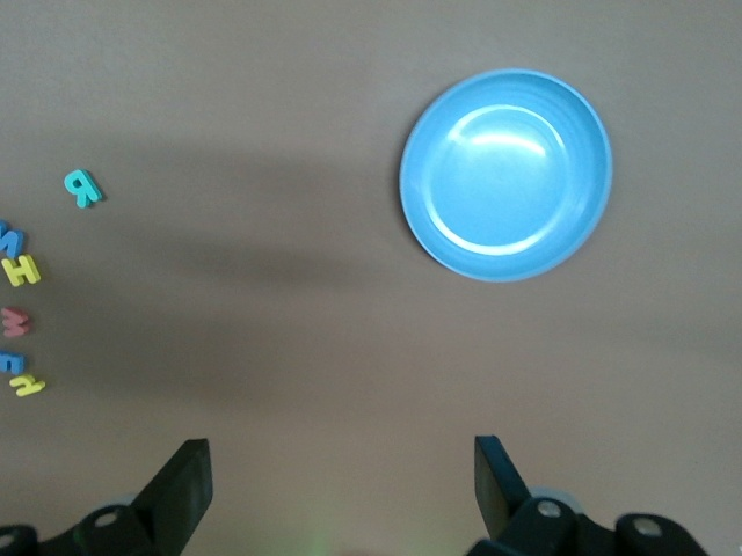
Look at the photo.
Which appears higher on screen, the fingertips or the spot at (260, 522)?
the fingertips
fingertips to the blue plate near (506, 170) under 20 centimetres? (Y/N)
N
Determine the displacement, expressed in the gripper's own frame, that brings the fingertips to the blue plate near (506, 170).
right 14.4 centimetres, up 13.4 centimetres, forward 29.2 centimetres
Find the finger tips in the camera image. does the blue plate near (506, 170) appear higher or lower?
higher
